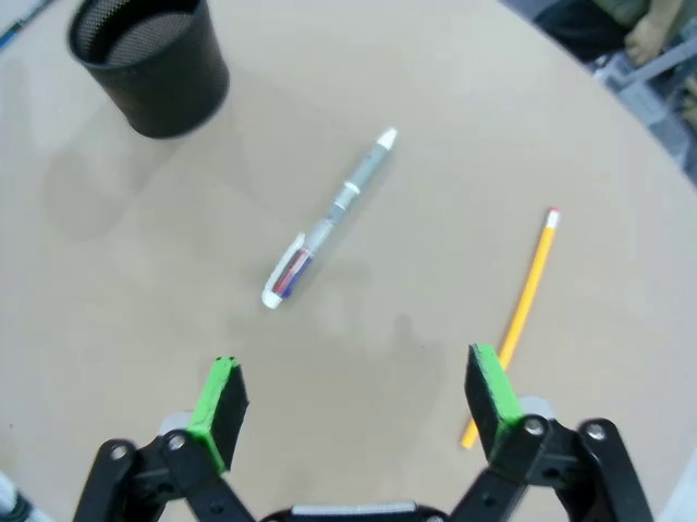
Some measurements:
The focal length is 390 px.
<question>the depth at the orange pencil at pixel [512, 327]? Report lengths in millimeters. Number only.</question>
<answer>261</answer>
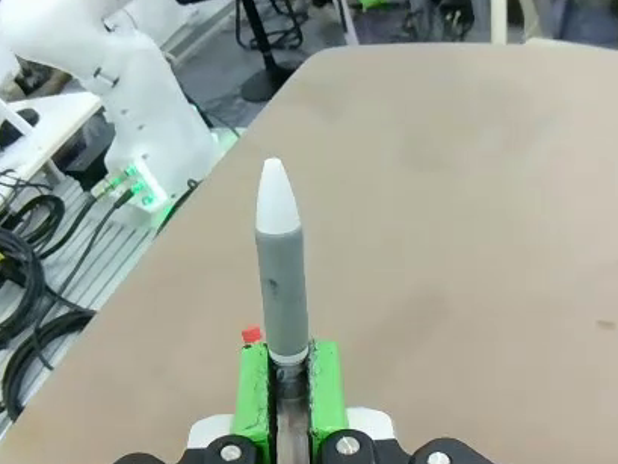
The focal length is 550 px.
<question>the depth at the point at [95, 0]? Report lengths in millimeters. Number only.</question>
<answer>601</answer>
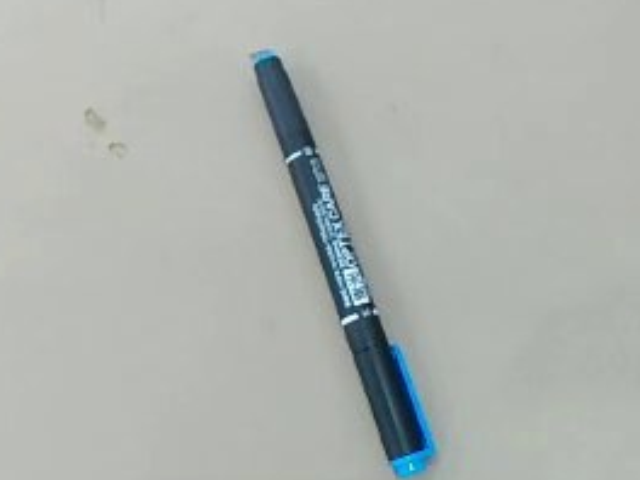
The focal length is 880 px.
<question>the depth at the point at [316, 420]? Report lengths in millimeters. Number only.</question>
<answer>247</answer>
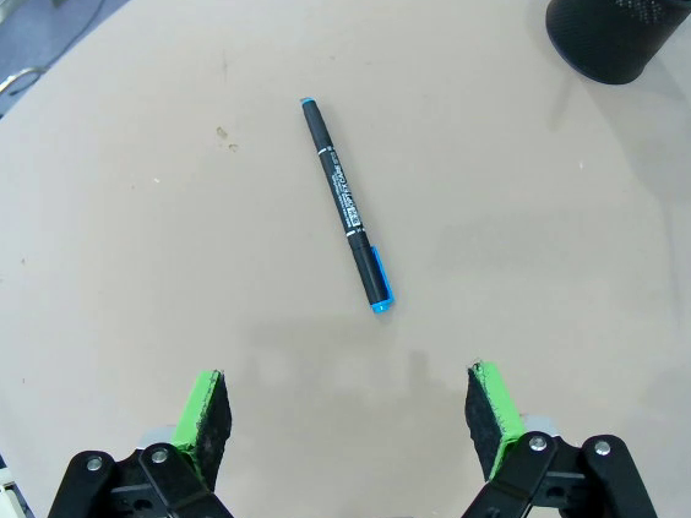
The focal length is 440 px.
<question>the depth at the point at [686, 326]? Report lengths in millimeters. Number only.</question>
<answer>221</answer>
